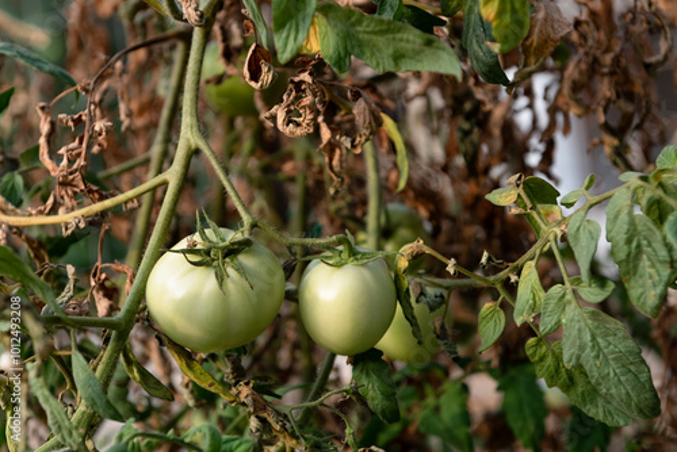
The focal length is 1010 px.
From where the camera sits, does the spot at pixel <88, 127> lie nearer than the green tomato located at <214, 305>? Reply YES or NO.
NO
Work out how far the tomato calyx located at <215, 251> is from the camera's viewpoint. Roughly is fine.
The tomato calyx located at <215, 251> sits about 50 cm away.
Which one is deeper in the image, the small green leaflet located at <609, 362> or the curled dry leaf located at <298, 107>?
the curled dry leaf
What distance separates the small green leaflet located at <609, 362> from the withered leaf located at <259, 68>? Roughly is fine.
Around 23 cm, point to point.
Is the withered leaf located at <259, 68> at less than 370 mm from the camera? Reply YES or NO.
NO
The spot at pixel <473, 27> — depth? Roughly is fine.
Somewhere near 50 cm.
